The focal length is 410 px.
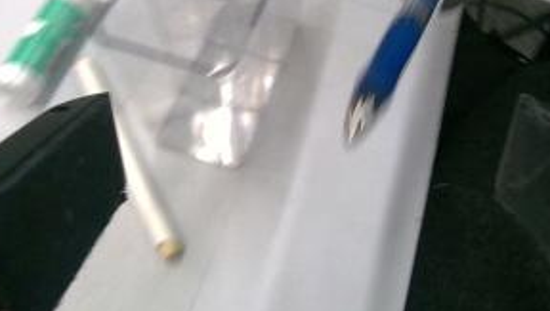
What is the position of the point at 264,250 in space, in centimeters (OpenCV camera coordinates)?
(-0.6, 5.3, 23.2)

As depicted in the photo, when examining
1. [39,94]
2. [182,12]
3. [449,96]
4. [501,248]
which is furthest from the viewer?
[449,96]

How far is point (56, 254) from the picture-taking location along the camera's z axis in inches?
2.84

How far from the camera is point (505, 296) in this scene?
23.4cm

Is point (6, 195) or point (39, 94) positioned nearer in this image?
point (6, 195)

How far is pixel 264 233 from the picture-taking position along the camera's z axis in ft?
0.77

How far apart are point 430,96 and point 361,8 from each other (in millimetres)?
86

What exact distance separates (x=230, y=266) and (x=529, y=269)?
170mm

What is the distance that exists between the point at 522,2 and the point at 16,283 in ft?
3.89

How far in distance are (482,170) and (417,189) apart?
0.177ft

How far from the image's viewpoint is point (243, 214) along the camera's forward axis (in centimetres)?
24.0

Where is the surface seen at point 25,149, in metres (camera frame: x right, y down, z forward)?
(-0.041, -0.001, 0.069)

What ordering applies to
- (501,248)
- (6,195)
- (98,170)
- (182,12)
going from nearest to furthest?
(6,195), (98,170), (182,12), (501,248)

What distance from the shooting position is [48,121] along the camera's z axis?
0.08 meters

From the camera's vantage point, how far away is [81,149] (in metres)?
0.08

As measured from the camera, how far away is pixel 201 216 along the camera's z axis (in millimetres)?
240

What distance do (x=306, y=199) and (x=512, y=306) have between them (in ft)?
0.43

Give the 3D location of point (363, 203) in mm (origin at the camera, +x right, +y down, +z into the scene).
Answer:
(53, 28, 245)

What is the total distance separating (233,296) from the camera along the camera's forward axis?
0.727 ft

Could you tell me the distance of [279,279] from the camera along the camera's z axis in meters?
0.23

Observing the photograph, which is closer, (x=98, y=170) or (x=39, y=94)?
(x=98, y=170)

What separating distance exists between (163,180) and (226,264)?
0.06 m

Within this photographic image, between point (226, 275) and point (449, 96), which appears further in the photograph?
point (449, 96)
